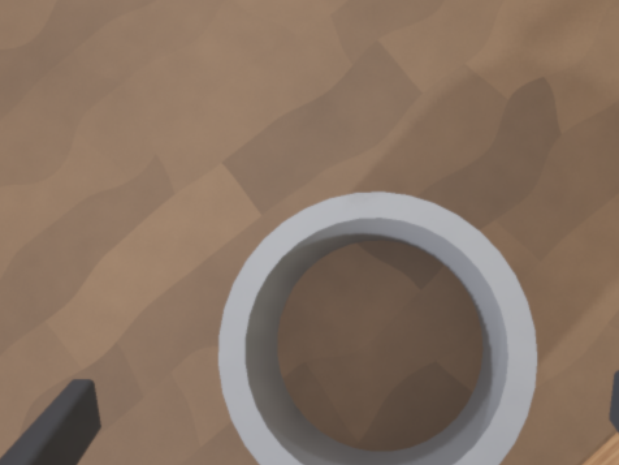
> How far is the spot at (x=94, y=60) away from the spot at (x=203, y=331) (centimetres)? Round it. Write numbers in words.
thirteen centimetres
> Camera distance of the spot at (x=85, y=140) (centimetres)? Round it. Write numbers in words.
twenty-four centimetres
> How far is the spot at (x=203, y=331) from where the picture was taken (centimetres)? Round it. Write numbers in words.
twenty-two centimetres
